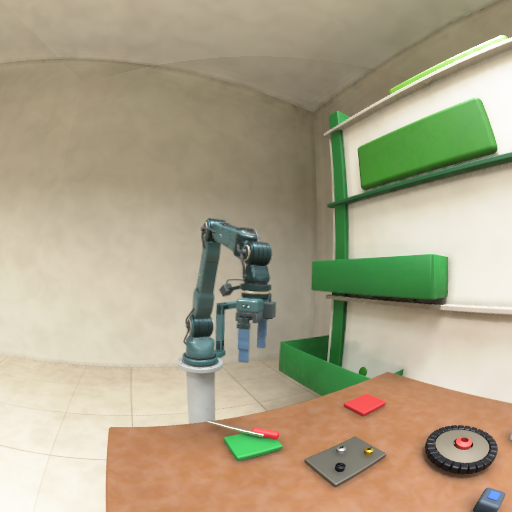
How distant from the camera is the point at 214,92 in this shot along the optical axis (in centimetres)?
343.2

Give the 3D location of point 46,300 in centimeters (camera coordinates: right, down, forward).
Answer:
(-255.0, 54.2, 232.6)

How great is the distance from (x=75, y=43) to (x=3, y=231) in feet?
9.317

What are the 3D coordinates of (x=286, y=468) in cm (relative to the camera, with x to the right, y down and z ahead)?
(7.2, 50.1, 45.0)

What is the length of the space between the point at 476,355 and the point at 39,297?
12.757 ft

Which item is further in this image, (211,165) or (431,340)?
(211,165)

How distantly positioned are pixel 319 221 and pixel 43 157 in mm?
4262

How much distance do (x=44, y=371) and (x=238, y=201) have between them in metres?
3.392

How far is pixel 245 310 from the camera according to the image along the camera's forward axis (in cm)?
50.9

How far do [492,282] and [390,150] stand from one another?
33.72 inches

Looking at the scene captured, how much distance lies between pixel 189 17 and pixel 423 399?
4111 mm

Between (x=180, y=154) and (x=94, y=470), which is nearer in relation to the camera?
(x=94, y=470)

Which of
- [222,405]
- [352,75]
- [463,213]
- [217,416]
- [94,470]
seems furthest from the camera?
[352,75]

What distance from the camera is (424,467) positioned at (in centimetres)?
36.0

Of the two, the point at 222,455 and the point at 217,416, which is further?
the point at 217,416

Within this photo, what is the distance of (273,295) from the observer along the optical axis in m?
3.706

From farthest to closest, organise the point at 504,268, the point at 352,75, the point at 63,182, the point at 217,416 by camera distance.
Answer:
the point at 352,75 > the point at 63,182 > the point at 217,416 > the point at 504,268

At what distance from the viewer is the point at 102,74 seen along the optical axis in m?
2.631

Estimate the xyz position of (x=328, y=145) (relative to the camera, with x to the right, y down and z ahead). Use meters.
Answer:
(1.227, -1.870, 3.909)

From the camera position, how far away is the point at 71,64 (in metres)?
2.376

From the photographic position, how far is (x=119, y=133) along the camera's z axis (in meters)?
2.801

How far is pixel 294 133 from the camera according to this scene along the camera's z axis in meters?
4.063

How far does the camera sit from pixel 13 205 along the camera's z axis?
2.134 meters
